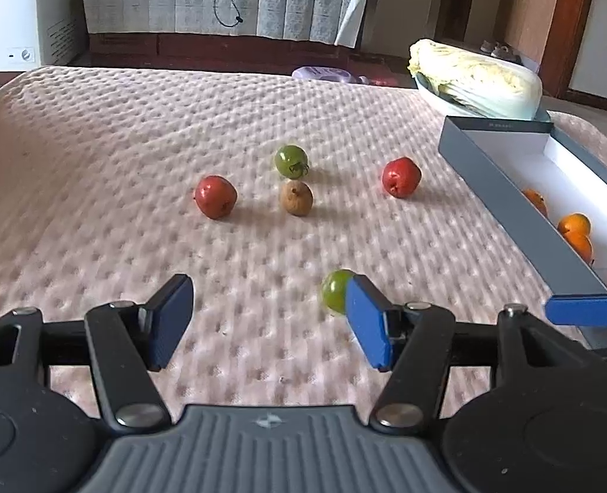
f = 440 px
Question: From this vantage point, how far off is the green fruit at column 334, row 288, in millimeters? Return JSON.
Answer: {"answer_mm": 265}

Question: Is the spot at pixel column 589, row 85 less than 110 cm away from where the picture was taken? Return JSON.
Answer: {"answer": false}

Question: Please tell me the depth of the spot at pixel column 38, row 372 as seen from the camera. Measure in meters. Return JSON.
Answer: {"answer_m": 0.070}

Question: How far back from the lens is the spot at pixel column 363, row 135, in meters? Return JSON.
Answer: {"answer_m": 0.475}

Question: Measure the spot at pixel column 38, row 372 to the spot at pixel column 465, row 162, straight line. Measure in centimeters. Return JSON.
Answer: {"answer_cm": 42.0}

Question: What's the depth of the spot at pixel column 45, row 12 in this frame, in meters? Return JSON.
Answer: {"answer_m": 1.374}

